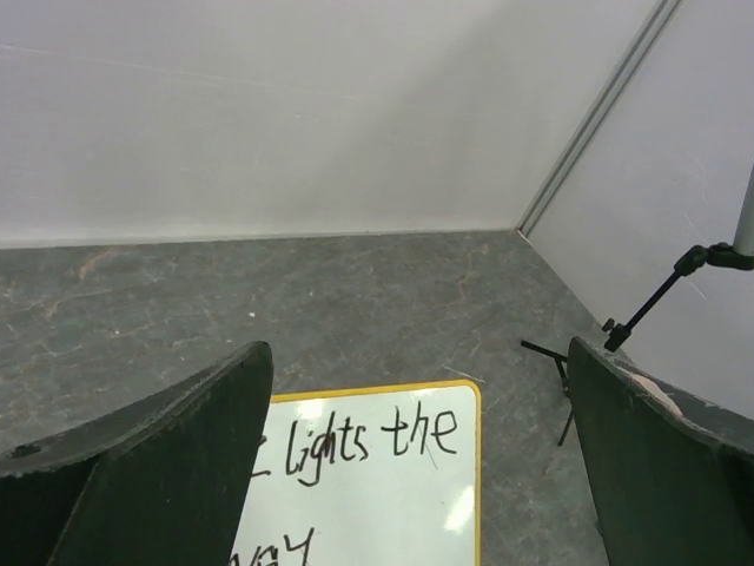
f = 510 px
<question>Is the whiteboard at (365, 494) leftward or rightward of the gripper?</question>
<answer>Left.</answer>
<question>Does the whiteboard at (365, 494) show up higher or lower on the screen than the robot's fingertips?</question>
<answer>Lower.</answer>
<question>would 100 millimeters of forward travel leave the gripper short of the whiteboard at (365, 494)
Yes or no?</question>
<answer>No.</answer>
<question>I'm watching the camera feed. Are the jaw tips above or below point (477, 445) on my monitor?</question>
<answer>Above.</answer>
